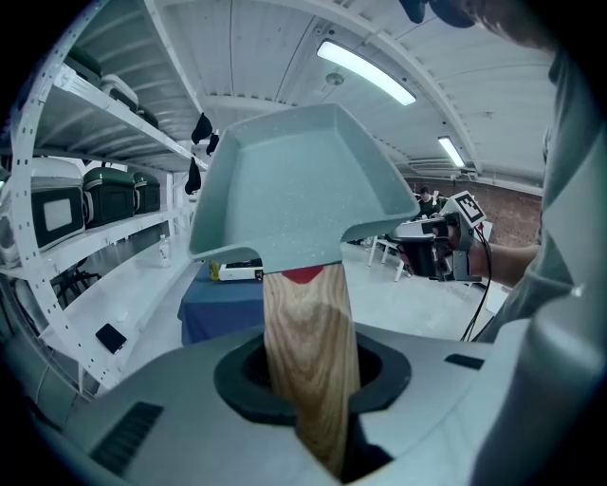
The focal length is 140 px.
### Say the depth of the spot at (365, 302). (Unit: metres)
1.700 m

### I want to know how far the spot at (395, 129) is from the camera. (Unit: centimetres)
209.8 cm

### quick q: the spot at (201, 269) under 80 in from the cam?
Yep

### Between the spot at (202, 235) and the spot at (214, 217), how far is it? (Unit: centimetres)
2.2 cm

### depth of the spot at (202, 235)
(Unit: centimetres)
11.3 cm

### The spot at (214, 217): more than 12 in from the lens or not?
Nope

